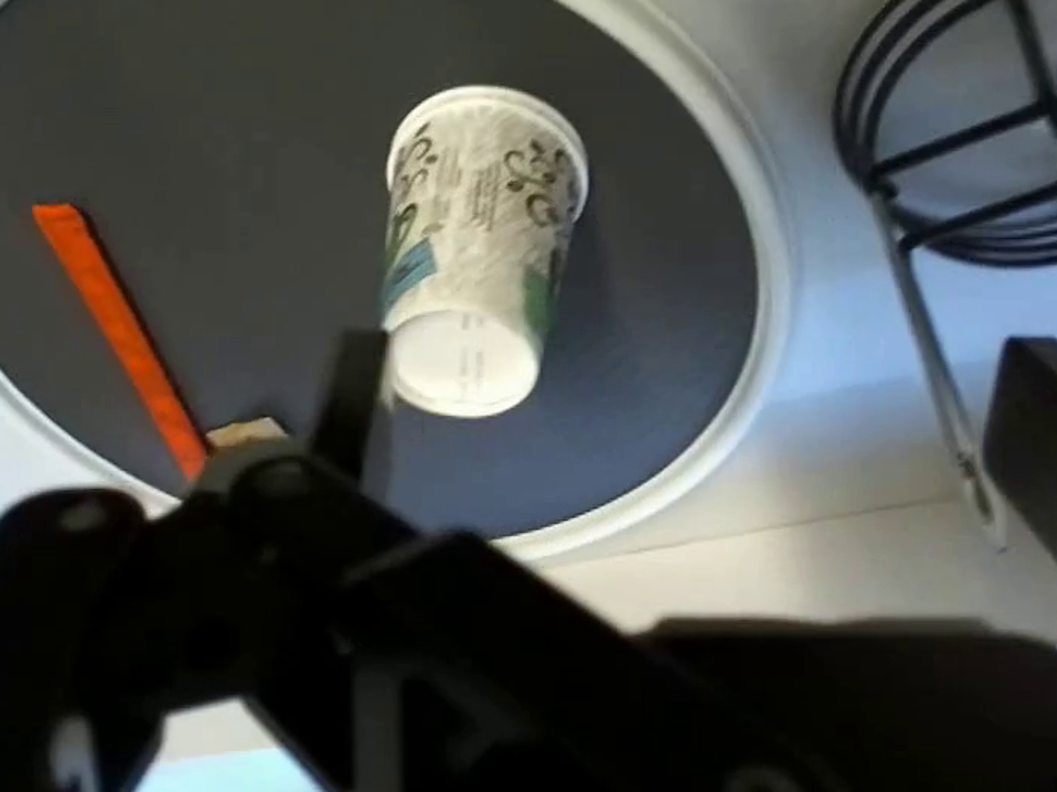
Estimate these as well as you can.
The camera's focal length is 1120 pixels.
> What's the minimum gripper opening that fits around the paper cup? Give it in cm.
7.2
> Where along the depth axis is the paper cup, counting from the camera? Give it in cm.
45.8
